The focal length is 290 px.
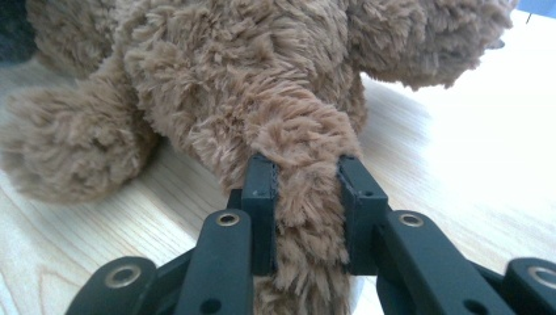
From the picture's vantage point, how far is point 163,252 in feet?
0.469

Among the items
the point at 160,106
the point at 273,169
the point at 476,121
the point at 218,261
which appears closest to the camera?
the point at 218,261

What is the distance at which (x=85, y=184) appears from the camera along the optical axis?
144mm

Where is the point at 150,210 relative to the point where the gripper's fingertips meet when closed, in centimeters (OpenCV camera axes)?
(-8.0, 2.3, 4.7)

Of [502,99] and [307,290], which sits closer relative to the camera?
[307,290]

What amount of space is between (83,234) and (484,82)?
1.065ft

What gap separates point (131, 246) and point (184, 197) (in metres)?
0.036

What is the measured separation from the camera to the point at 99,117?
0.471 ft

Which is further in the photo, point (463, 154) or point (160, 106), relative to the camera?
point (463, 154)

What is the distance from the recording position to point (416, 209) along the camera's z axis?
0.164 meters

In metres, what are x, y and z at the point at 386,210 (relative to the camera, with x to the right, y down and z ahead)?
(0.029, 0.014, 0.075)

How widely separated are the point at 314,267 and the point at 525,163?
0.194m

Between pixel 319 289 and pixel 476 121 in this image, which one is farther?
pixel 476 121

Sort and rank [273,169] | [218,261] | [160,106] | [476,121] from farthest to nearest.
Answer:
[476,121] > [160,106] > [273,169] > [218,261]

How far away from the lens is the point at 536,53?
29.1cm

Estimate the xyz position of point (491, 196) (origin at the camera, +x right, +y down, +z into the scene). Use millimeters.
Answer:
(130, 24, 172)

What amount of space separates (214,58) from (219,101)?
0.056 feet

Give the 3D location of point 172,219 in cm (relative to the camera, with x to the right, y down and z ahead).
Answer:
(-5.8, 3.4, 15.6)

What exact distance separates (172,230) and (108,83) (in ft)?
0.287

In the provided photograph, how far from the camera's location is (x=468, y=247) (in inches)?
5.88

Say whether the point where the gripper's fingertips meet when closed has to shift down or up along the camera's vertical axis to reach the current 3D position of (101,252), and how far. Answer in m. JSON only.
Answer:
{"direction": "down", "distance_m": 0.042}

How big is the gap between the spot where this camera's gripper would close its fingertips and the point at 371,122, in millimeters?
123

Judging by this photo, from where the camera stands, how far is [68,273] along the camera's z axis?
136mm

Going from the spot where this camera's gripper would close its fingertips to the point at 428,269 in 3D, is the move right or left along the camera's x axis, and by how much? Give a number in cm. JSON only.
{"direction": "right", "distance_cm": 2.0}

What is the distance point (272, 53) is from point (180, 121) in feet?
0.158

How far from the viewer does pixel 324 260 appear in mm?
77

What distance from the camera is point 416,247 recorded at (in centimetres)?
6.1
